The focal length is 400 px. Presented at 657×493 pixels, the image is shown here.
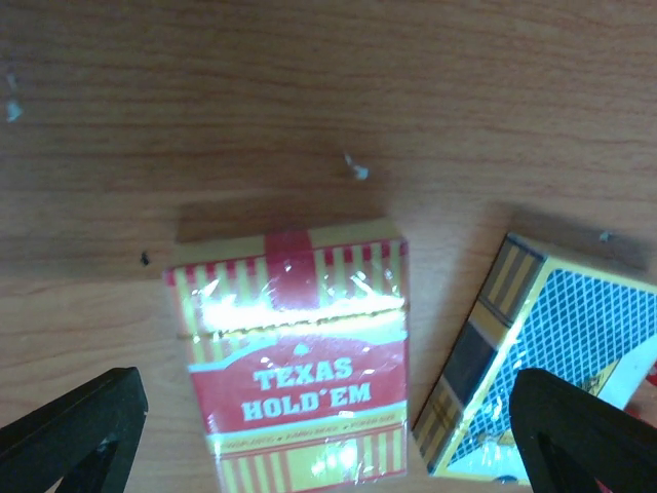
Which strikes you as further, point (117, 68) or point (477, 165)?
point (477, 165)

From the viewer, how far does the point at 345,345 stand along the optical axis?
11.7 cm

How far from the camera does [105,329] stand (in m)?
0.13

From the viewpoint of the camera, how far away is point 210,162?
0.11m

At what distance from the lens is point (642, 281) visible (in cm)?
13.0

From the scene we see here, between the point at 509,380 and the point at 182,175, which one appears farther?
the point at 509,380

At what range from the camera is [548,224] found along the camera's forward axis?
0.14 metres

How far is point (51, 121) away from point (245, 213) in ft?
0.18

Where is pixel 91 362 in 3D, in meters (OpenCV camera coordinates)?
(-0.076, 0.037, 0.129)

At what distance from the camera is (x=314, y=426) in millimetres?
126

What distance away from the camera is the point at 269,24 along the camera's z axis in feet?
0.33

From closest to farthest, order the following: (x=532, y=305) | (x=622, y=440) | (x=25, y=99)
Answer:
(x=622, y=440) → (x=25, y=99) → (x=532, y=305)

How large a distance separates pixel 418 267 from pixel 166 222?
0.265 ft

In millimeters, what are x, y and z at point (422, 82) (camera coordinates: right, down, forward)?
(28, -47, 113)

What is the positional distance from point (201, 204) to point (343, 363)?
0.06m

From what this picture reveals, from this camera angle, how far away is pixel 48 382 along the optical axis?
130mm

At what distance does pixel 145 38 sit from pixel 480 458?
17.0 cm

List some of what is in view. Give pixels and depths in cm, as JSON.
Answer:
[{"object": "blue-yellow deck", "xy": [554, 349], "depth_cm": 13.1}, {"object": "red deck", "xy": [303, 380], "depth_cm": 11.9}]
